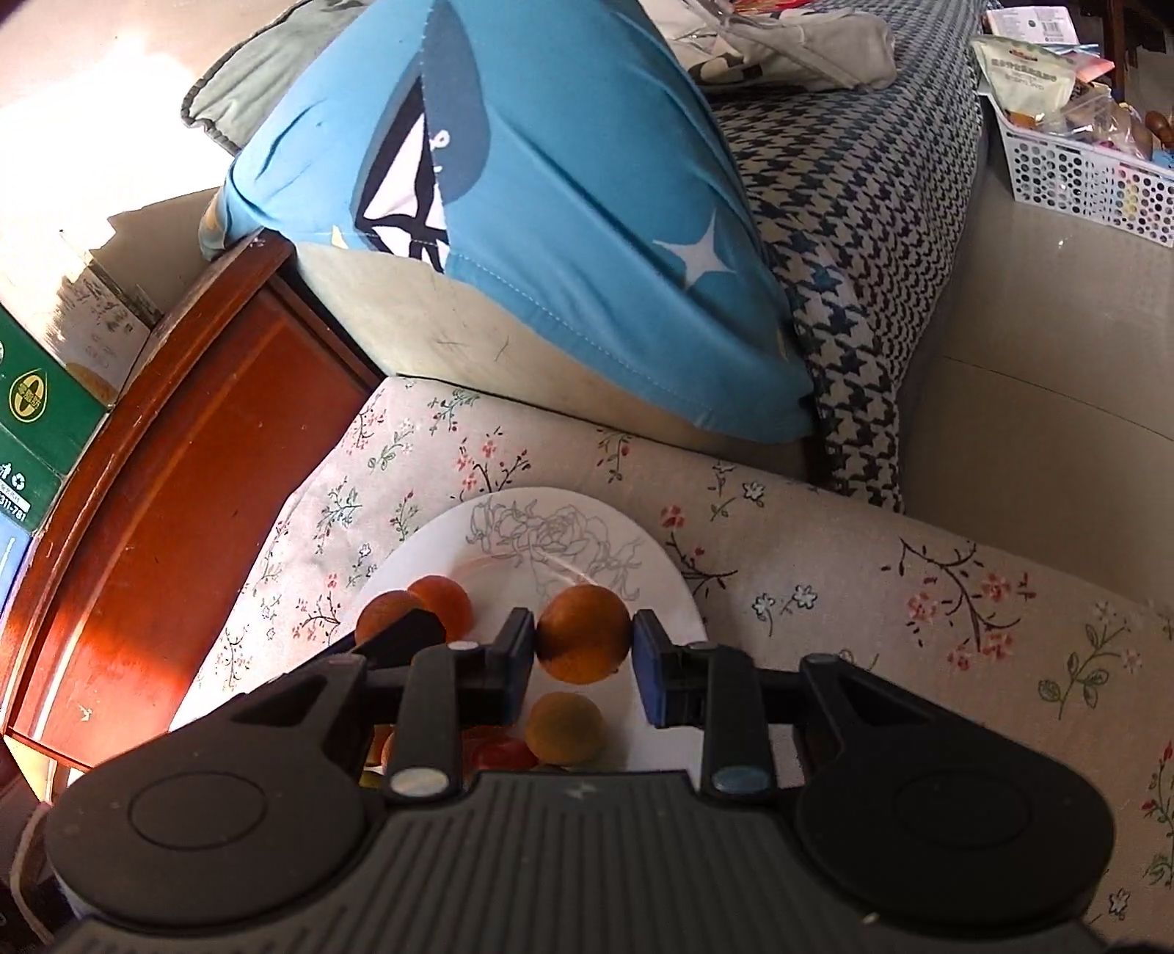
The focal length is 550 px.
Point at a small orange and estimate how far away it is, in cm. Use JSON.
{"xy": [442, 594], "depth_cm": 22.8}
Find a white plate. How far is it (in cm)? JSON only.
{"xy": [515, 548], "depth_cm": 24.4}
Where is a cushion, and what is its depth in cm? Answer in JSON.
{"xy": [569, 180], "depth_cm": 13.8}
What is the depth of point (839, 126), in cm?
28.6
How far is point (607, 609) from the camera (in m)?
0.132
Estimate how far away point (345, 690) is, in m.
0.076
